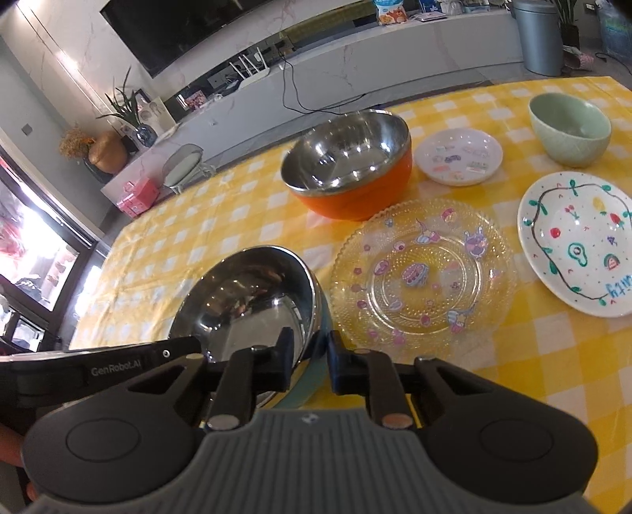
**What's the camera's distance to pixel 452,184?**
0.258 m

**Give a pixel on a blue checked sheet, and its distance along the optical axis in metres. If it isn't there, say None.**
None

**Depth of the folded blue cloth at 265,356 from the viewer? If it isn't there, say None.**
None

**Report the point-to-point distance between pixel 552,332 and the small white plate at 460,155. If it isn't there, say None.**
0.207 m

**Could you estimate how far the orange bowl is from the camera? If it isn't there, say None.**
0.238 m

